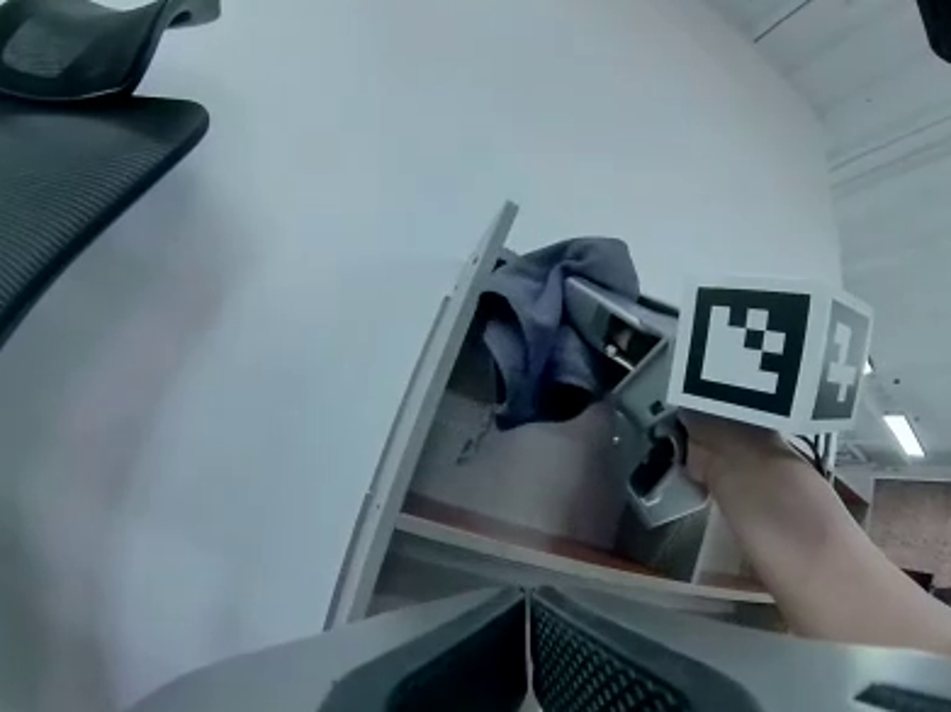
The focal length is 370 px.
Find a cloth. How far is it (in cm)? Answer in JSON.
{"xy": [548, 370], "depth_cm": 27.6}
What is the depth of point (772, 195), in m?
0.723
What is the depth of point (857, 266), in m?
1.709
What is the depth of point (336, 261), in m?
0.342
